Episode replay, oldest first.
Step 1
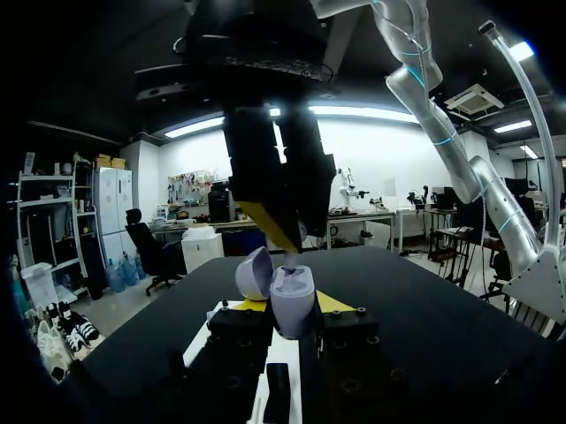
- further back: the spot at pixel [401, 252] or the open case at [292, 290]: The spot at pixel [401, 252].
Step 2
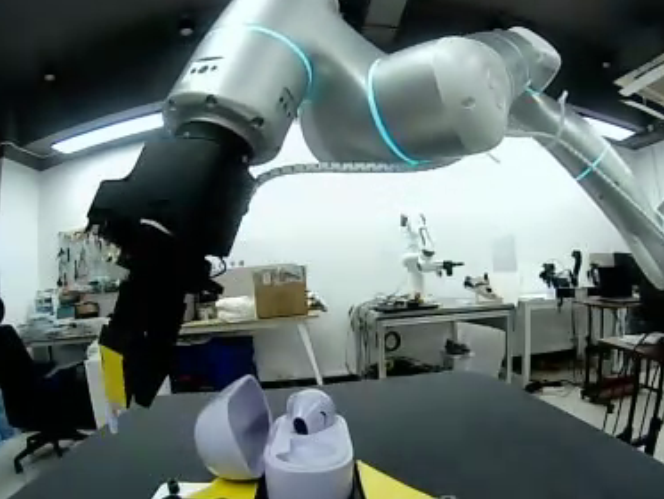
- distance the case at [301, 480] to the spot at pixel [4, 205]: 4.0 meters.
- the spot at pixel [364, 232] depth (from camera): 3.2 meters.
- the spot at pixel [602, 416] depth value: 1.8 meters.
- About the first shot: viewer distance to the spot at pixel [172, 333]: 0.2 meters.
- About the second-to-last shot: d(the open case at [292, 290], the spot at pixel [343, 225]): 3.1 meters.
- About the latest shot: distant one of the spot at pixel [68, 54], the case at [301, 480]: The spot at pixel [68, 54].
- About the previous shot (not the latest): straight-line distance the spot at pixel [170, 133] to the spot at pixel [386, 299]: 3.7 meters.
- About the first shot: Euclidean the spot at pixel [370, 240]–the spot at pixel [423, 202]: 1.1 meters.
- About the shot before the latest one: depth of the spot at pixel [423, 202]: 2.5 meters.
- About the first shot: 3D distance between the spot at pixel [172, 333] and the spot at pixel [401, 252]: 3.2 meters.
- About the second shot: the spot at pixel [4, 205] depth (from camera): 2.6 meters.
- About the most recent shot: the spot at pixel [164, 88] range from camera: 2.8 meters.
